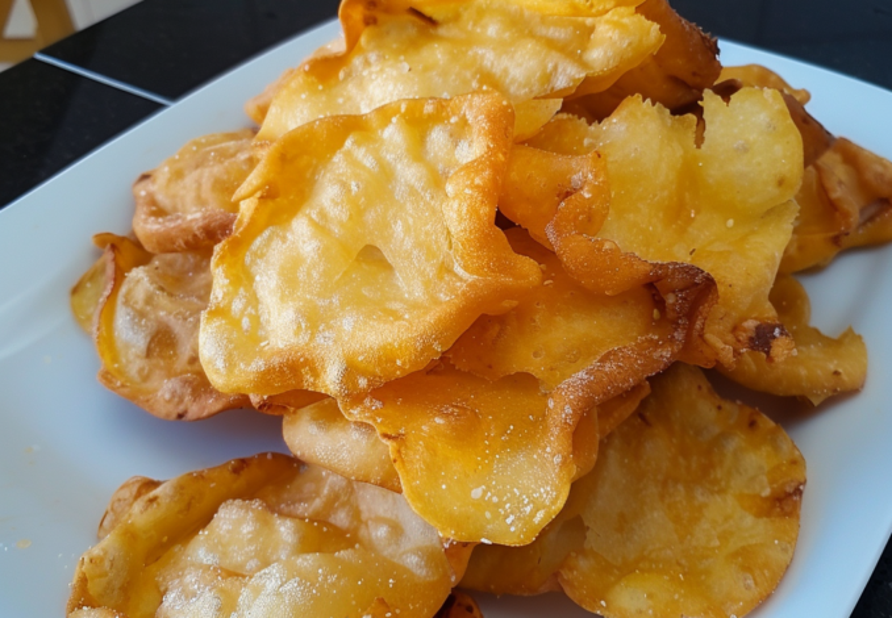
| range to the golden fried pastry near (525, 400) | 0.27 metres |
